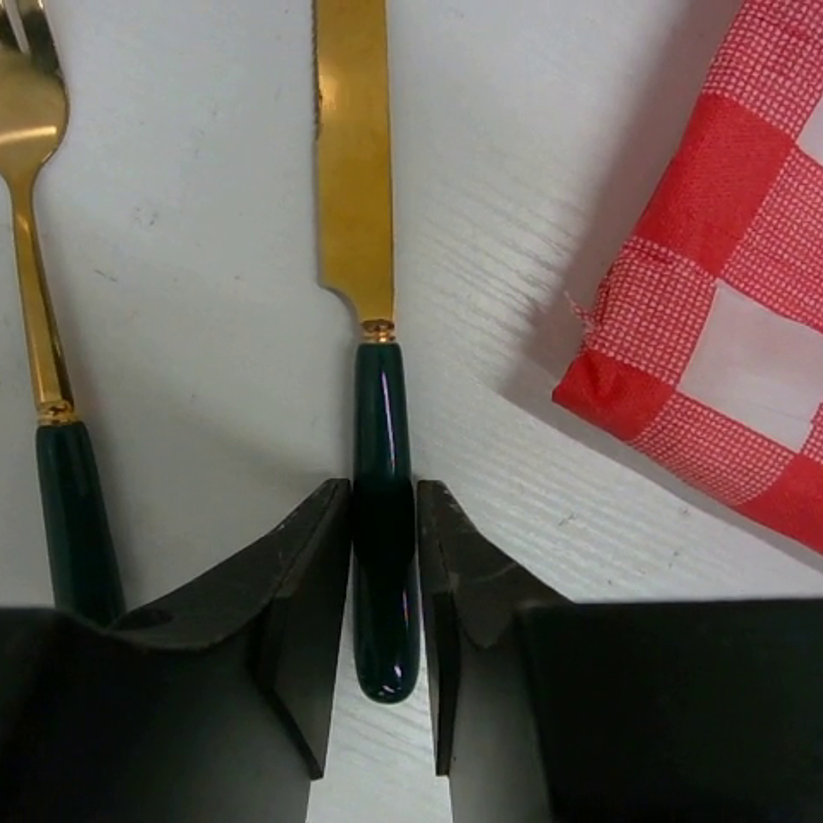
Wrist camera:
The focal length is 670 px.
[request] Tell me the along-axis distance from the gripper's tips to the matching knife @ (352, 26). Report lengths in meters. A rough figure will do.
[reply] 0.07 m more.
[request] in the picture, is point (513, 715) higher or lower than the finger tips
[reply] In the picture, point (513, 715) appears lower than the finger tips.
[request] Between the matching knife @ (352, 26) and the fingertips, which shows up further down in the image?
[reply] In the image, the fingertips appear further down.
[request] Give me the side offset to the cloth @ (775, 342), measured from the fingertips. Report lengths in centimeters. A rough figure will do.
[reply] Something like 8 cm to the right.
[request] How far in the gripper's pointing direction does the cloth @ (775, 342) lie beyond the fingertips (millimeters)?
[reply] It's 16 mm.
